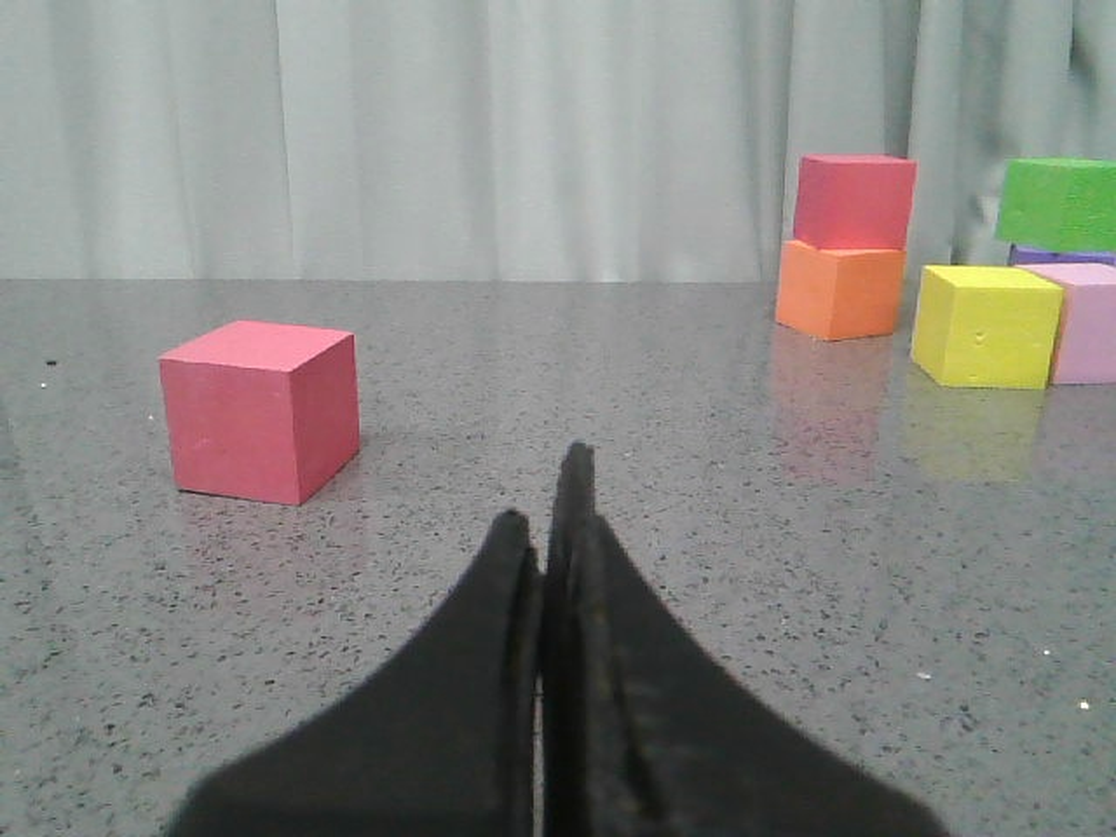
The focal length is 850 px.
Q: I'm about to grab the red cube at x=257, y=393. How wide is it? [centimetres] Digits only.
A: 8.1
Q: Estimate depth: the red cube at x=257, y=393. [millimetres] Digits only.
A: 350
